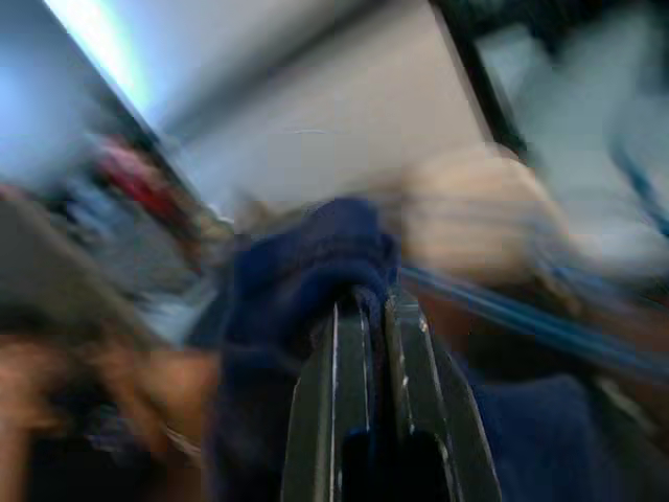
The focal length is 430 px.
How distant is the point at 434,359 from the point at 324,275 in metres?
0.037

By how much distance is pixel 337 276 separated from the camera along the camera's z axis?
4.08 inches

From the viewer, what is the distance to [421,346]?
0.078 meters

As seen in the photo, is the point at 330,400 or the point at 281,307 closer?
the point at 330,400

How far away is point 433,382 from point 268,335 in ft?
0.177

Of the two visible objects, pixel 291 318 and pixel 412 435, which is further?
pixel 291 318

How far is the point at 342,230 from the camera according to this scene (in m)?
0.123

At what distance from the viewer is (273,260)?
136 mm

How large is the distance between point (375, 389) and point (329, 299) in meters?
0.032

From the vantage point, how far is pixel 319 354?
8.1cm

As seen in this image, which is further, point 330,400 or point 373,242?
point 373,242

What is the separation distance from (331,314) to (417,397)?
29 millimetres

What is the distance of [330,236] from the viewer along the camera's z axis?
0.392 ft

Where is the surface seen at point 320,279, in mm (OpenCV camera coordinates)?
(-4, 7, 105)

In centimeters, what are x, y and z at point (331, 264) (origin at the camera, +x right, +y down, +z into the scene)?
(-0.2, 0.3, 10.5)

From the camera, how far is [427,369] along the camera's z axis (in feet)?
0.241

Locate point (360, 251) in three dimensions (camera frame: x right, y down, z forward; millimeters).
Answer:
(6, 0, 110)

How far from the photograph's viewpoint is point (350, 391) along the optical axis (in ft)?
0.232

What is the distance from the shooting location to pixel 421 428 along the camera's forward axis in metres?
0.065
